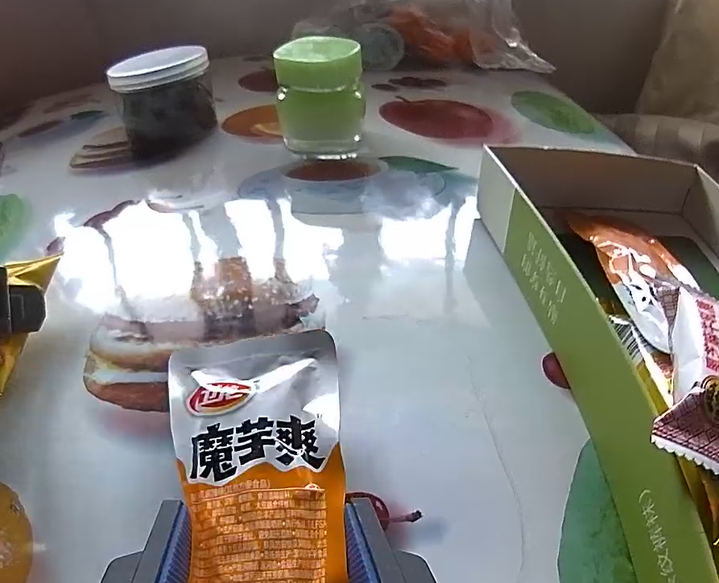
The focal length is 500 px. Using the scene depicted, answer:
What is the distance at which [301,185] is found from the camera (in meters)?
0.265

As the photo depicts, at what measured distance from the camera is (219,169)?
0.926 feet

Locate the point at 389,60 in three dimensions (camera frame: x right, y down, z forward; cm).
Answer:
(3.7, -22.1, 43.8)

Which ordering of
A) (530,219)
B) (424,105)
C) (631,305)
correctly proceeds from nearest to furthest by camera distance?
(631,305), (530,219), (424,105)

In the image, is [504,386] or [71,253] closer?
[504,386]

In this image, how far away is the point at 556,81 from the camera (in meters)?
0.587

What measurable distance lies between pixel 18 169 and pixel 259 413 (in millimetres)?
328

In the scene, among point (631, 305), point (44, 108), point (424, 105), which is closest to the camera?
point (631, 305)

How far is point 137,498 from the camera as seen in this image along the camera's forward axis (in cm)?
12.8

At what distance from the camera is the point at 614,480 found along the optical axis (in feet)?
0.436

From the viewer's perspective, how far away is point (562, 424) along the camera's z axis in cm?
15.5

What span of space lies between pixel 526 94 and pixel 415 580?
0.421 meters

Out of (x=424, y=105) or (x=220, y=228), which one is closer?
(x=220, y=228)

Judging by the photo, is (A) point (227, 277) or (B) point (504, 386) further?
(A) point (227, 277)

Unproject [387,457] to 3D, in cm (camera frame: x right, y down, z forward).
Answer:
(0.9, 5.0, 14.4)

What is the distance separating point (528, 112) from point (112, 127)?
1.091ft

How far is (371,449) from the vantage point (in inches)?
5.74

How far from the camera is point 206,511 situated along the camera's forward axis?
11.4 centimetres

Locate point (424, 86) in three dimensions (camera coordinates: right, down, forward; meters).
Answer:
(0.062, -0.179, 0.404)

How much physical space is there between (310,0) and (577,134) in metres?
0.336

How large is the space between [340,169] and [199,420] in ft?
0.605

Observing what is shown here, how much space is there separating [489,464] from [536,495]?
18 mm

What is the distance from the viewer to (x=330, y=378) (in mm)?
144
